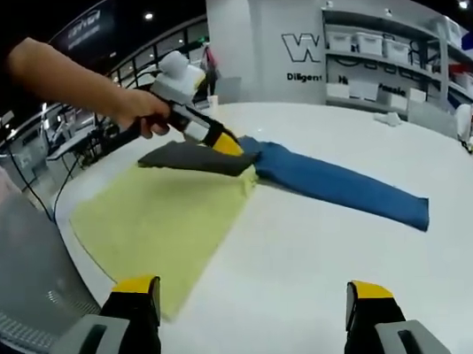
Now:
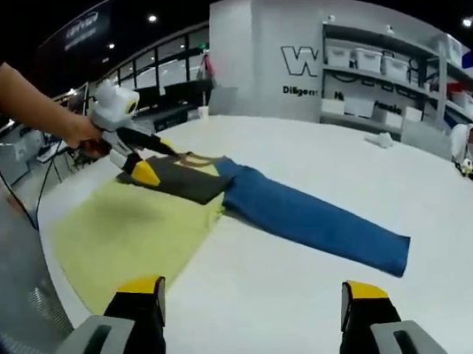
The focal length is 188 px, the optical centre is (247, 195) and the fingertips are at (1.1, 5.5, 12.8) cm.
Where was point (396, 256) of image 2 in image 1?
[418, 214]
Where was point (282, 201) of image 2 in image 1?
[310, 169]
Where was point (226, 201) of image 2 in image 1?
[259, 171]
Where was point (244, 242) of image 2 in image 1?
[282, 205]
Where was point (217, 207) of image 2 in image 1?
[251, 177]
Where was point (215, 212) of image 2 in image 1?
[250, 181]
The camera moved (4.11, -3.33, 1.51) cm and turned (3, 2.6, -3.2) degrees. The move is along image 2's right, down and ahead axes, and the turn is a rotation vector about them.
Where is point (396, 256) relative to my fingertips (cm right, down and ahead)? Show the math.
Match in image 1: (418, 214)
Lens distortion: too large to triangulate
Depth: about 19.5 cm
Right of the camera: about 21.3 cm
Down from the camera: about 8.7 cm
From the fingertips = (right, down, depth) - fingertips = (21.3, 8.7, 19.5) - (1.1, 5.5, 12.8) = (20.2, 3.2, 6.7) cm
Between the fingers? no
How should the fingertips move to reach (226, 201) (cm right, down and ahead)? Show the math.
Match in image 1: (259, 171)
Lens distortion: small
Without the rotation = (259, 171) rotated by (-3, -2.6, 3.2) degrees = (251, 181)
Shift in x = 251 - 226 = 25 px
Pixels from centre = 251 - 247 = 4 px
Depth = (focal length * move right - pixels from centre * move ahead) / shift = (188 * 4.11 - 4 * 1.51) / 25 = (772.68 - 6.04) / 25 = 766.64 / 25 = 30.7 cm
Right of the camera = (x - centre x) * depth / focal length = (226 - 247) * 30.7 / 188 = -3.4 cm
Down from the camera = (y - centre y) * depth / focal length = (201 - 195) * 30.7 / 188 = 1.0 cm
From the fingertips = (right, down, depth) - fingertips = (-3.4, 1.0, 30.7) - (1.1, 5.5, 12.8) = (-4.5, -4.5, 17.9) cm
Between the fingers? no
